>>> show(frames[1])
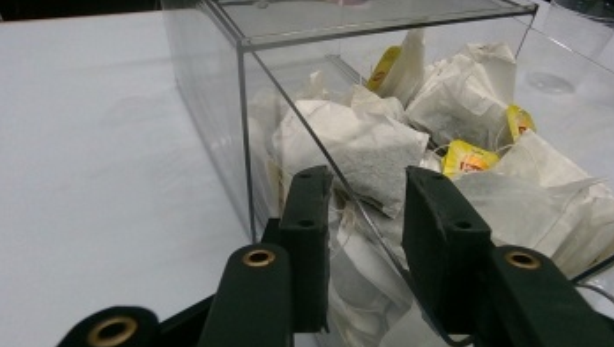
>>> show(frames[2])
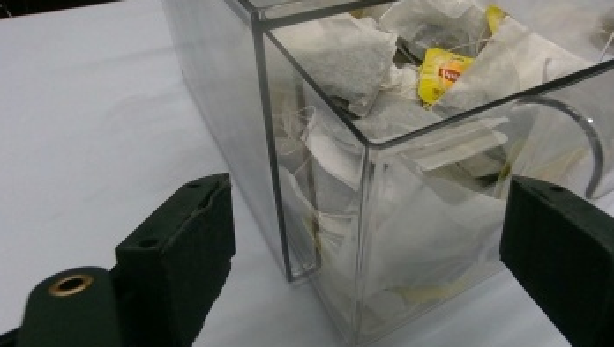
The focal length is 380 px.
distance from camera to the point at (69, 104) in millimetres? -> 255 millimetres
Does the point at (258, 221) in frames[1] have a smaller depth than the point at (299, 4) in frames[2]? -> no
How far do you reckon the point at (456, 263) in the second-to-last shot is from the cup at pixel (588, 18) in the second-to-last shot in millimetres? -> 340 millimetres
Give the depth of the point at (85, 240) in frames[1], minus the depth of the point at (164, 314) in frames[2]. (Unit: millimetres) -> 134 millimetres
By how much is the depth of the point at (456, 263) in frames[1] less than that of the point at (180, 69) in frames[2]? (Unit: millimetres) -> 211 millimetres
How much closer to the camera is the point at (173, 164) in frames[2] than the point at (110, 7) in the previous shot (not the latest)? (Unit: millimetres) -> 1325 millimetres
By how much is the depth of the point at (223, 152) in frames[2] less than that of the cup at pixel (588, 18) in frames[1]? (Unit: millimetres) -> 90 millimetres
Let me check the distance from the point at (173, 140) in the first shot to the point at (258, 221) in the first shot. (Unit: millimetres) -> 114 millimetres
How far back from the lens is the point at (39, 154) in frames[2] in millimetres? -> 222 millimetres
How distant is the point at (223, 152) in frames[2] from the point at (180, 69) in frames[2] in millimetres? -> 107 millimetres
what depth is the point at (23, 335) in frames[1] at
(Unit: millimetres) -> 166 millimetres
